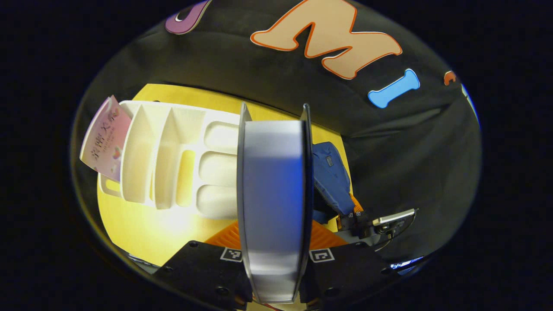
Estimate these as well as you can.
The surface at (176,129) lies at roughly 276 mm from the camera.
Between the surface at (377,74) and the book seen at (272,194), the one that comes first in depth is the book seen at (272,194).
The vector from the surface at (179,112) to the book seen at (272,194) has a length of 292 mm.
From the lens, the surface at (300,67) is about 313 mm away.
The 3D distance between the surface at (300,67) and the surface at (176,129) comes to 388 mm.
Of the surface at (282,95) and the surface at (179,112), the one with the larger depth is the surface at (282,95).
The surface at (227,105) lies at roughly 490 mm from the camera.
